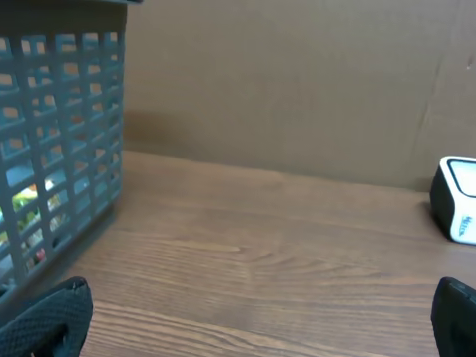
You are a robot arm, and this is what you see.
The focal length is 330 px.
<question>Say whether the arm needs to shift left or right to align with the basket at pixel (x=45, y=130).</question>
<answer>left</answer>
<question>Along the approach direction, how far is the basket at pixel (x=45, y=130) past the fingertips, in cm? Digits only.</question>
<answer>19</answer>
